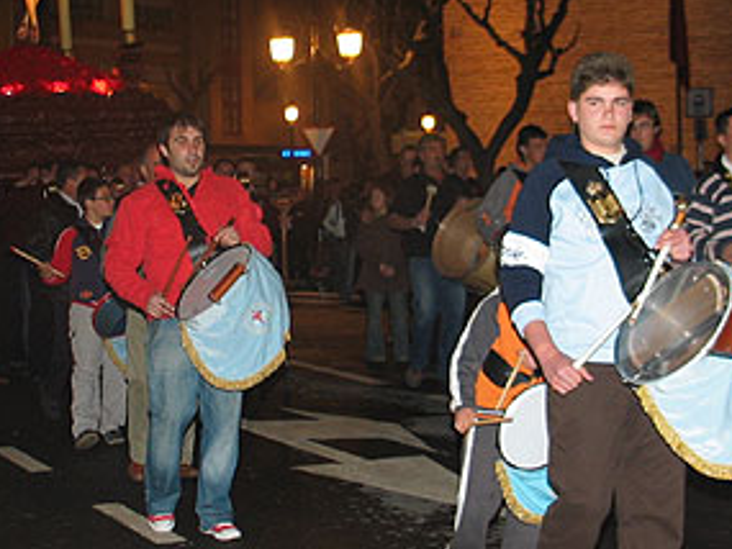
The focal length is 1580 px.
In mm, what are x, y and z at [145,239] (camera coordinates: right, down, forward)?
(-1118, -175, 7966)

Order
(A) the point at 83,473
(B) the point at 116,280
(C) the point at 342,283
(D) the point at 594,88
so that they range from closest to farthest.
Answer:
(D) the point at 594,88
(B) the point at 116,280
(A) the point at 83,473
(C) the point at 342,283

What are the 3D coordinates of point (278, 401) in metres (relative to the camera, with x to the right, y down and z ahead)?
(-0.69, 1.00, 12.51)

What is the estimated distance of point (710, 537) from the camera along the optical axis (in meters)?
7.69

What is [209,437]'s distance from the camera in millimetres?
7924

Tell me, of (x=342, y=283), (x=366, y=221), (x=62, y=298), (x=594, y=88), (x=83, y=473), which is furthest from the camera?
(x=342, y=283)

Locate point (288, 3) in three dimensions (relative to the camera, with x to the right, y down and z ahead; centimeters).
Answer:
(-302, -1060, 6154)

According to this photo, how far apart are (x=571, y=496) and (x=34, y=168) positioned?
1028cm

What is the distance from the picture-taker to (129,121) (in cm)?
1622

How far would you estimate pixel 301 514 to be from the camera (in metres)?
8.30

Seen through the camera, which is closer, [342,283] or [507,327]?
[507,327]

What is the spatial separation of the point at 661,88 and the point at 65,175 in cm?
2525

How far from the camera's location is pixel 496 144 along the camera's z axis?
91.5 ft

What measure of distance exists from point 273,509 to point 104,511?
3.00 feet

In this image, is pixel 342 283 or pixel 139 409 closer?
pixel 139 409

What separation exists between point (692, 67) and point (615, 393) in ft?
102

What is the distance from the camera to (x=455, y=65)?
3867 centimetres

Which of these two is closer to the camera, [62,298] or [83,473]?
[83,473]

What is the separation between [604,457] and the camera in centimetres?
556

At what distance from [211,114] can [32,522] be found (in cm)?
5179

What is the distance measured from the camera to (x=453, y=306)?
43.9 feet

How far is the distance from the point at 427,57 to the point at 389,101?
24713 mm

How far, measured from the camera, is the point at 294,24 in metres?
61.3
